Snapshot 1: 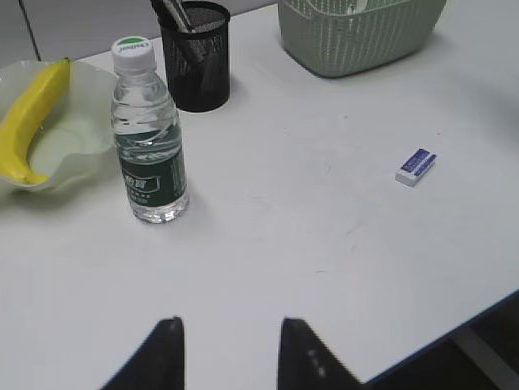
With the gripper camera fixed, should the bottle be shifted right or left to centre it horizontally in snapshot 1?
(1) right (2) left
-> 1
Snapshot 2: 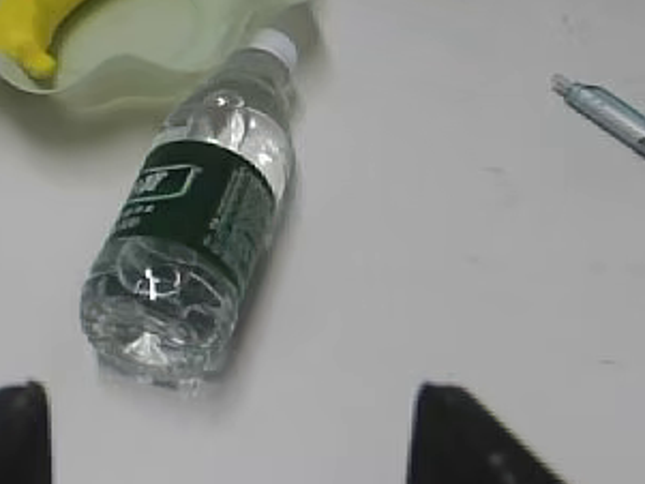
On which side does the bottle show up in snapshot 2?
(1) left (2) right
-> 1
